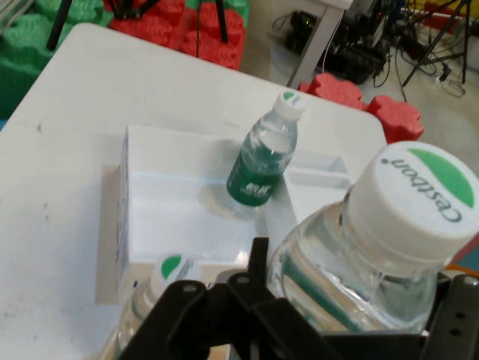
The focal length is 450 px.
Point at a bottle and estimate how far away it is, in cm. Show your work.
Pixel: (268, 146)
Endpoints: (246, 136), (290, 161)
Apparent size = √((290 - 246)² + (161 - 136)²) = 51 px
Actual size ≈ 5.9 cm
Distance from the camera = focal length · actual size / apparent size = 450 · 5.9 / 51 = 52.1 cm
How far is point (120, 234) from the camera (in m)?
0.494
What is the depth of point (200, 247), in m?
0.549
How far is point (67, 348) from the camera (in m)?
0.426
